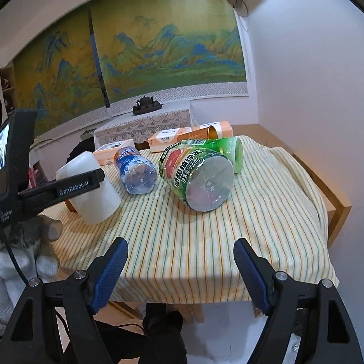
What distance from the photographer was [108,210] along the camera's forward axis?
23.2 centimetres

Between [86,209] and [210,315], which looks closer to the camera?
[86,209]

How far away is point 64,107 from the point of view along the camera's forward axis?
5.302ft

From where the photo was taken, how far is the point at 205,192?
22.4 centimetres

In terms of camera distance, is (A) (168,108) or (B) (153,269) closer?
(B) (153,269)

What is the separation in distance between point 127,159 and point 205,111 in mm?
1593

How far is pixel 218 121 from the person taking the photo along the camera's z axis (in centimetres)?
173.6

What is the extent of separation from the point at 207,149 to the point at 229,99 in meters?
1.672

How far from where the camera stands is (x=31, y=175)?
0.385 m

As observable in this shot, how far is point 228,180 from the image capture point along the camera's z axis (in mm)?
237

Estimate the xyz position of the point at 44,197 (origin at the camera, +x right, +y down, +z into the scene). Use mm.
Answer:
(-112, 10, 108)

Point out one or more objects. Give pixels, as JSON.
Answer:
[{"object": "cup", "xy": [95, 193]}]

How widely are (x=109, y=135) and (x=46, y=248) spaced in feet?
3.809

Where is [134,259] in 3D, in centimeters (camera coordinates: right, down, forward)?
(-6.0, 9.5, 19.4)

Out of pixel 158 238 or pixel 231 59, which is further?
pixel 231 59

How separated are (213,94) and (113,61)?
43.98 inches

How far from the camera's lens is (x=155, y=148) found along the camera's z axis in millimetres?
473

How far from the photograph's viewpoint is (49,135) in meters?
1.796
